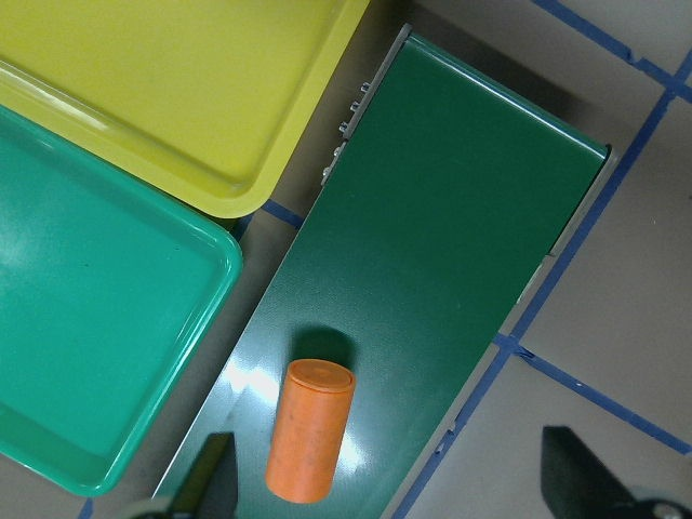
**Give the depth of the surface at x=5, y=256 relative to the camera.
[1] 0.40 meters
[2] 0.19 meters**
1

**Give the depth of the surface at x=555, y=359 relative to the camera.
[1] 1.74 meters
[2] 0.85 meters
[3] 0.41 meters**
3

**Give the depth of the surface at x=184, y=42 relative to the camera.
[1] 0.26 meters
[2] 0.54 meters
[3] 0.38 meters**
3

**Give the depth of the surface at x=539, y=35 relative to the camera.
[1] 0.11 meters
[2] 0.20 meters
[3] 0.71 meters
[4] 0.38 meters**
4

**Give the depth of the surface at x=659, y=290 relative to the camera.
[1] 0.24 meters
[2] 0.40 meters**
2

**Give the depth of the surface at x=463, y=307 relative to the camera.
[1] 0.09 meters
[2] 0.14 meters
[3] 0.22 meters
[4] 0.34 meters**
4

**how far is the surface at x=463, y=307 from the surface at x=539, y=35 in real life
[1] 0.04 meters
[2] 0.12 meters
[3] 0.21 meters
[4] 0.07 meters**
3

